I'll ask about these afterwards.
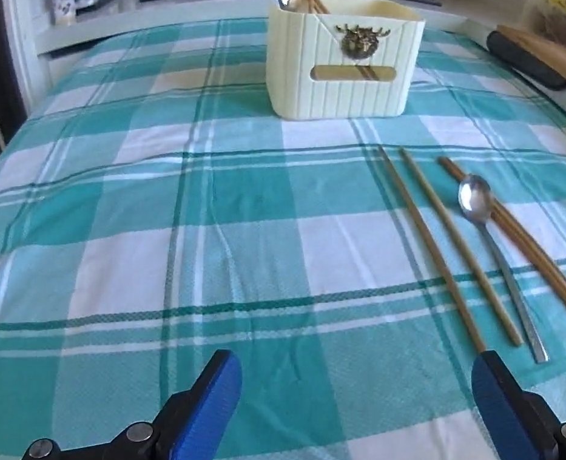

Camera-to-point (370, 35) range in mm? About 343 mm from the camera.
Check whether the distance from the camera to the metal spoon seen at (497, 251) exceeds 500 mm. no
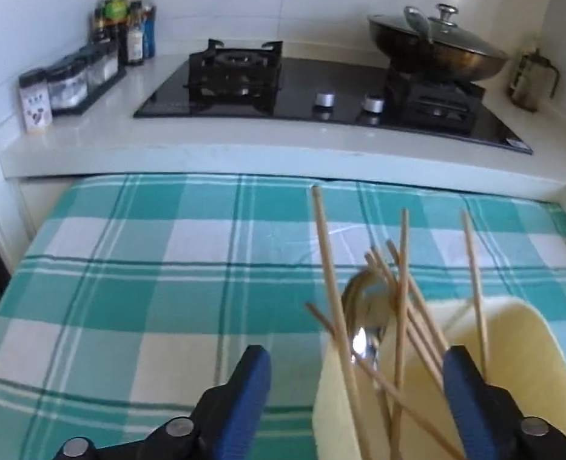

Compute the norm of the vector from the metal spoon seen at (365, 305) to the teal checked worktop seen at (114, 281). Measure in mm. ~305 mm
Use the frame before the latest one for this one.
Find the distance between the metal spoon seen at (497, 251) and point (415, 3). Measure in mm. ~776 mm
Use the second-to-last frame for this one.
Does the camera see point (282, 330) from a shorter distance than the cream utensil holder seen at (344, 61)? yes
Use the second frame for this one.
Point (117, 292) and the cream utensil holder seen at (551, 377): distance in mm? 416 mm or so.
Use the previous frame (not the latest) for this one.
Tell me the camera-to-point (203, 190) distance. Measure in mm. Roughly 324 mm from the viewpoint.
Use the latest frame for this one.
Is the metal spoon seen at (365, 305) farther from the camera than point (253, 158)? no
